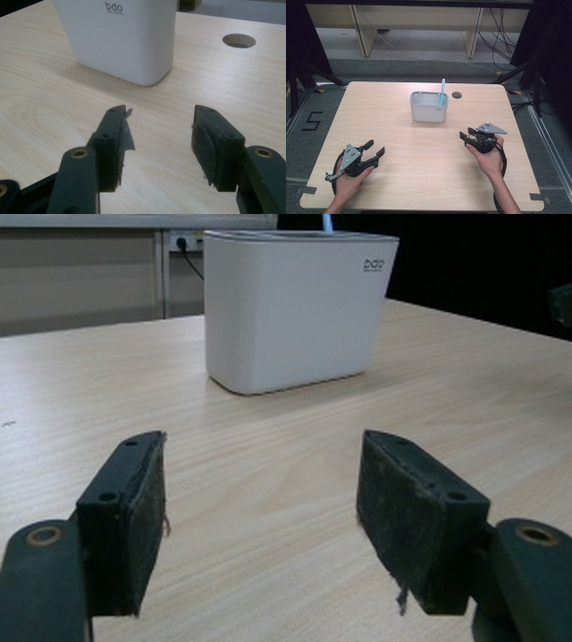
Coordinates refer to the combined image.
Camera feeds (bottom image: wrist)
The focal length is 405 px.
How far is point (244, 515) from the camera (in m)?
0.195
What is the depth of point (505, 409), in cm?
31.9
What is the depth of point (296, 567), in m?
0.169
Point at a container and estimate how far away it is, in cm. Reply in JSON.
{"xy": [297, 307], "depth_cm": 28.9}
